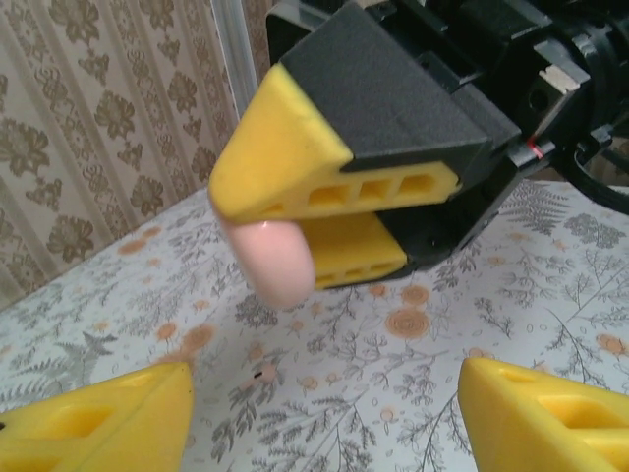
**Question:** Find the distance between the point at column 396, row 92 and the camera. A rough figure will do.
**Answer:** 0.09 m

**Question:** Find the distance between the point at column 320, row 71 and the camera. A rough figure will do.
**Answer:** 0.09 m

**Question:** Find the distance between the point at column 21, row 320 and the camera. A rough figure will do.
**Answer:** 0.44 m

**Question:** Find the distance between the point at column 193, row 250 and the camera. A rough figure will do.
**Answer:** 0.52 m

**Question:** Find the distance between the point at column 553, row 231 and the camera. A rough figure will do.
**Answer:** 0.45 m

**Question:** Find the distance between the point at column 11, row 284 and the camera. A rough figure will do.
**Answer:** 0.49 m

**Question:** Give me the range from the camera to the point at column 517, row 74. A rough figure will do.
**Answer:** 0.11 m

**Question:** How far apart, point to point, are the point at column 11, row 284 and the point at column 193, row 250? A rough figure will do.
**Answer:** 0.24 m

